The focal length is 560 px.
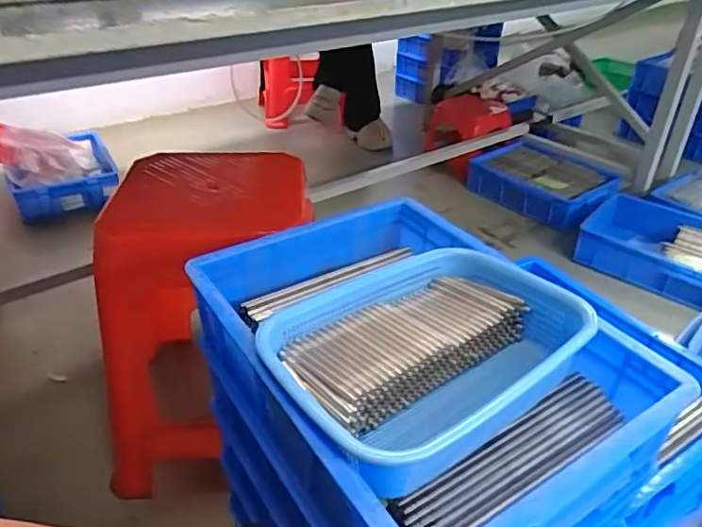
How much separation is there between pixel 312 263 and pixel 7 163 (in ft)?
4.31

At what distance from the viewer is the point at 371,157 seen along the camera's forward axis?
219.6cm

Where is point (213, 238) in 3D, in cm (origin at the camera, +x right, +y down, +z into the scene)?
(-17.9, -3.3, 72.7)

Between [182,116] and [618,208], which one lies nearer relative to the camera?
[618,208]

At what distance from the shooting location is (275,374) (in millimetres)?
453

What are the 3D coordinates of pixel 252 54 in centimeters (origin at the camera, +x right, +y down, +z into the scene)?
(-12.4, -26.2, 70.0)

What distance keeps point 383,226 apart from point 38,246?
126.1cm

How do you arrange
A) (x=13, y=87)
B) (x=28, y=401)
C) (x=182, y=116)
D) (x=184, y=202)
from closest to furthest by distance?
(x=13, y=87) < (x=184, y=202) < (x=28, y=401) < (x=182, y=116)

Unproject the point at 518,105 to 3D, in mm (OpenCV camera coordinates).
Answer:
(622, -587, 2073)

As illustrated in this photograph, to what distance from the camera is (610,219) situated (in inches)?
63.02

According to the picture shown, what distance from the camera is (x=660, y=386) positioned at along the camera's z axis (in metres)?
0.48

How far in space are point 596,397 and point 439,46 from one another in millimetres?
1822

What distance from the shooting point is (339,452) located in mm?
395

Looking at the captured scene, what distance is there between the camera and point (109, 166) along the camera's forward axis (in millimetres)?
1648

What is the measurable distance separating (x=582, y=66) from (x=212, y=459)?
251.6cm

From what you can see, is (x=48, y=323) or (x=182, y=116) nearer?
(x=48, y=323)

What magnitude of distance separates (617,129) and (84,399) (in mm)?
2213

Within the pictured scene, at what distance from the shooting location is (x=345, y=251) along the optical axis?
70.3 centimetres

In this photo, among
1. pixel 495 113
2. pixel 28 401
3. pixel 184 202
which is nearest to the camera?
pixel 184 202

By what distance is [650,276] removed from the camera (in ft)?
4.73

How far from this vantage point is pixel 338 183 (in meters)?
1.65

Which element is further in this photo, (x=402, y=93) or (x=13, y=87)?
(x=402, y=93)

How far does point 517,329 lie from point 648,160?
1410 millimetres
